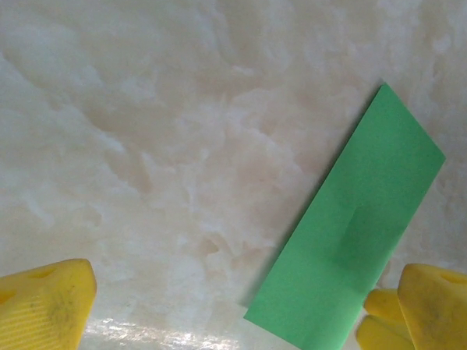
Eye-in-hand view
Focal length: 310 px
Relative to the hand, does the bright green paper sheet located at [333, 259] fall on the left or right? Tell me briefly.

Right!

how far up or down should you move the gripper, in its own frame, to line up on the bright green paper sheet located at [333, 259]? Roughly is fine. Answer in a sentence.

Move 0.09 m down.

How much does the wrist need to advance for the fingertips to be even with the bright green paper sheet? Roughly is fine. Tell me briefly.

0.11 m along the approach axis.

